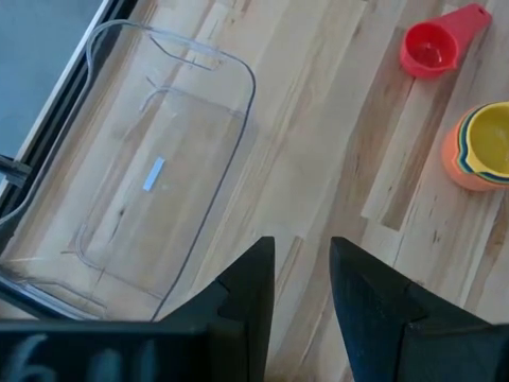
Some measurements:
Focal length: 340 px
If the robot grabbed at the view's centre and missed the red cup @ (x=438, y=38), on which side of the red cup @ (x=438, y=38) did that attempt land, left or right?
left
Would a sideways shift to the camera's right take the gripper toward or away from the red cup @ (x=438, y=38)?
toward
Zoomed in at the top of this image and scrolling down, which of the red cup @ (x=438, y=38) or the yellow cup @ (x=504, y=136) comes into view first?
the red cup
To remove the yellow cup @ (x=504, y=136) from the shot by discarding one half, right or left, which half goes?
right
